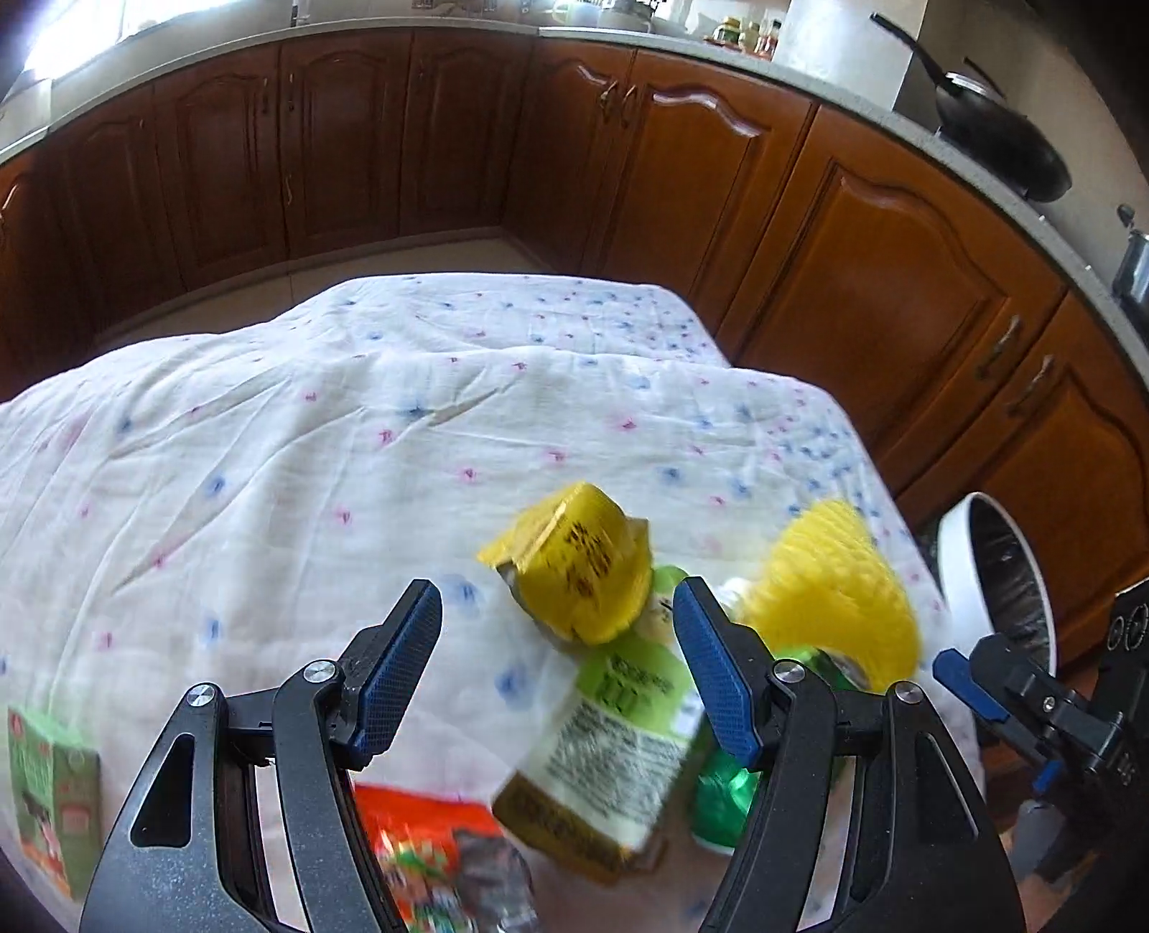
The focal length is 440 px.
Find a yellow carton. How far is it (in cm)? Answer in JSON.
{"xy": [574, 560], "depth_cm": 13.4}
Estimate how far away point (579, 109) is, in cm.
81.2
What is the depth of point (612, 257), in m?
0.94
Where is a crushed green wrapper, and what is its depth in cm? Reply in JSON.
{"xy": [726, 797], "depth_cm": 10.2}
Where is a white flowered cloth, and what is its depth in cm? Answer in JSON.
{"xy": [286, 446], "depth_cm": 18.5}
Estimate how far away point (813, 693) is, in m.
0.07
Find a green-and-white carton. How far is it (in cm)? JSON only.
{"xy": [611, 747], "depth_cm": 12.0}
